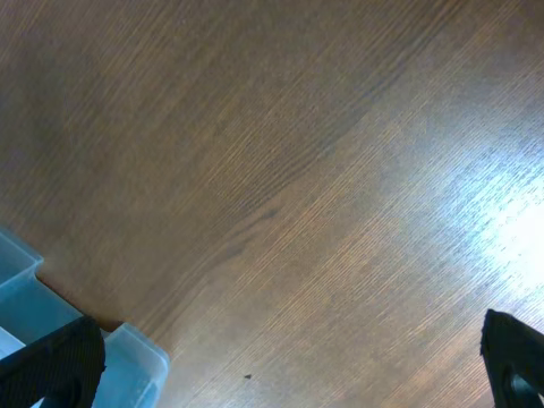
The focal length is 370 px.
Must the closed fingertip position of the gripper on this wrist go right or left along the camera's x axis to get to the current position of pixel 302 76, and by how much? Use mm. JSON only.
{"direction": "right", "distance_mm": 25}

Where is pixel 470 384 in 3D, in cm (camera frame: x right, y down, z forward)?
(20.4, 18.5, 37.1)

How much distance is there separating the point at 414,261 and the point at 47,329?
0.344m

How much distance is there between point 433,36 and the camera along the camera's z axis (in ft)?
1.013

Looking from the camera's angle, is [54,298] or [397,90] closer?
[397,90]

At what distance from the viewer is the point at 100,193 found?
13.99 inches

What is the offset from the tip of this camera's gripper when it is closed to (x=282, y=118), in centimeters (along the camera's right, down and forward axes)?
(0.8, -11.1, 23.6)

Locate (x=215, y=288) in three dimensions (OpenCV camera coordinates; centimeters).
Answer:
(-5.6, 8.4, 36.8)

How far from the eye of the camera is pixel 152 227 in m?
0.359

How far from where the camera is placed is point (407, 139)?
327 mm

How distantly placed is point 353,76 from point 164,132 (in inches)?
6.95

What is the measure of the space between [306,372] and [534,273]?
243 millimetres

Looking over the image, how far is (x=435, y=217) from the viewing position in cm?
33.9

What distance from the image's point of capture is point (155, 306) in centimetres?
37.6

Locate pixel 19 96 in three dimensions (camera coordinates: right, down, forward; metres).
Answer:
(-0.234, -0.100, 0.342)

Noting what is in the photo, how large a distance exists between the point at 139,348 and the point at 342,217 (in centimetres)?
24.4

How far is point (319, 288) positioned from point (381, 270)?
6.3 centimetres

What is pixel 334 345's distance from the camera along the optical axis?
37.2 cm

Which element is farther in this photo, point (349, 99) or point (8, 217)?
point (8, 217)

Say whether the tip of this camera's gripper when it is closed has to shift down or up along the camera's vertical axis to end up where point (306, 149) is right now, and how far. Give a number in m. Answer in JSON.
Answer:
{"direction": "up", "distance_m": 0.084}

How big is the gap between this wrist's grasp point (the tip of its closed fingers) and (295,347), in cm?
30.3

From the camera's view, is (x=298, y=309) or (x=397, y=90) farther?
(x=298, y=309)

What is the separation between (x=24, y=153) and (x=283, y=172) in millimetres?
249

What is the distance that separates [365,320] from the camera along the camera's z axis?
0.364m

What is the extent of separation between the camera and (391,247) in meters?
0.348
